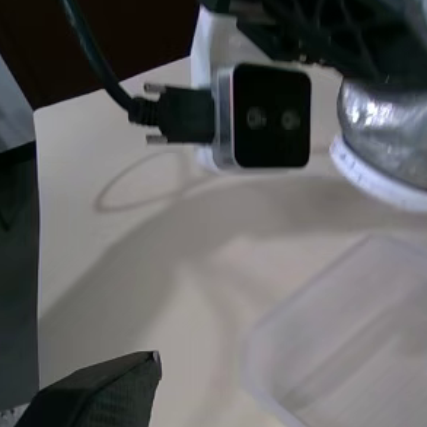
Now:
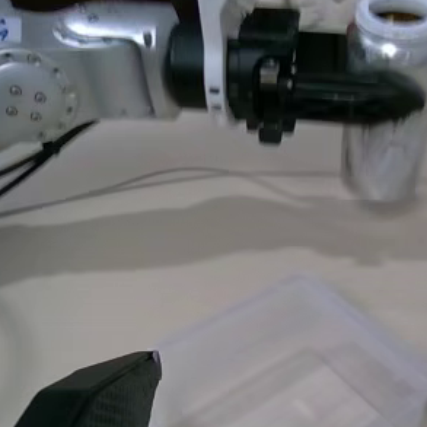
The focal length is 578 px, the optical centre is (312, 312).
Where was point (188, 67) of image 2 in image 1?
moved
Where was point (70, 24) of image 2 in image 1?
moved
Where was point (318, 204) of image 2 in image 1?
hidden
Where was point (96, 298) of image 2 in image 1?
[176, 296]
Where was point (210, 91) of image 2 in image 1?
moved
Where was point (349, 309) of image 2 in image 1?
out of view
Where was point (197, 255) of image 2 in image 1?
[262, 240]
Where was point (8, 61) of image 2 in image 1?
moved
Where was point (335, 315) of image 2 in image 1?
[414, 270]
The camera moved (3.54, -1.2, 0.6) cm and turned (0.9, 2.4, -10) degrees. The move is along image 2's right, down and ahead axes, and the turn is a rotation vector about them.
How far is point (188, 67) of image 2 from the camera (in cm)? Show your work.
Match in image 1: it moved, so can't triangulate
Depth by eye: about 30.1 cm
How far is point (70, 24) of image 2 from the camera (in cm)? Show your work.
Match in image 1: it moved, so can't triangulate
Depth by eye: about 29.8 cm
